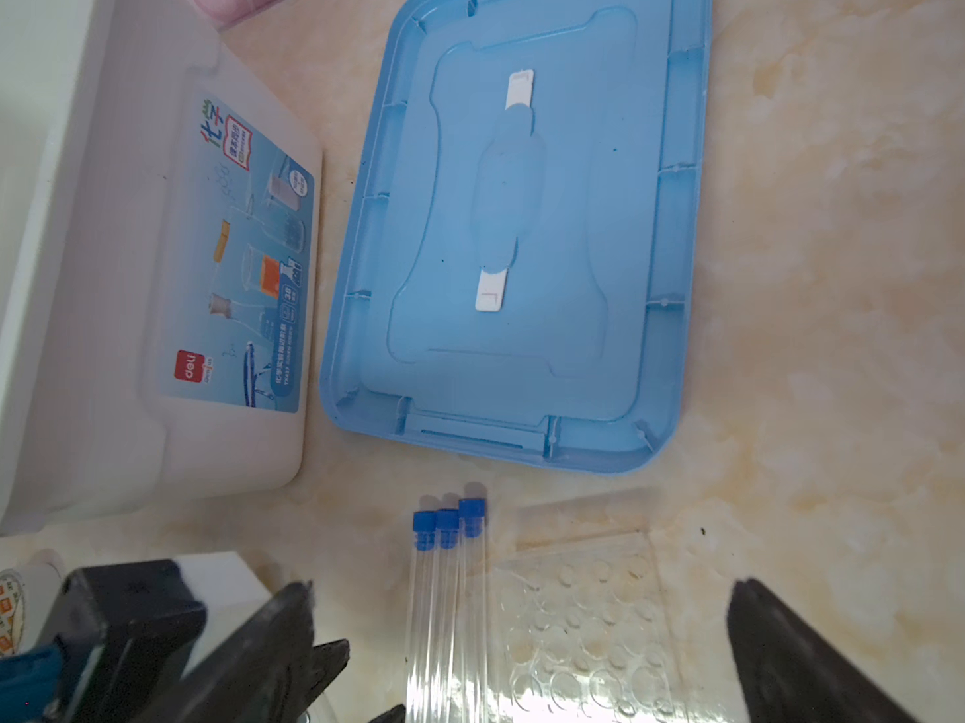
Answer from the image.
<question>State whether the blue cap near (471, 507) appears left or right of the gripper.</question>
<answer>Left.</answer>
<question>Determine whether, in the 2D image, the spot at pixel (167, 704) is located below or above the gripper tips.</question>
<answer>Below.</answer>
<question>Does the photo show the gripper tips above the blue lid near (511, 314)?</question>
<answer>No.</answer>
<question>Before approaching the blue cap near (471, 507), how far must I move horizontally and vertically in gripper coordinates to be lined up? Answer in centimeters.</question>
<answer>Left by 2.5 cm; down by 10.5 cm.</answer>
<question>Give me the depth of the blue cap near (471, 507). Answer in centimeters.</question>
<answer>26.1 cm.</answer>
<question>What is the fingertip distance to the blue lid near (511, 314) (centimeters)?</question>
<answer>20.2 cm.</answer>
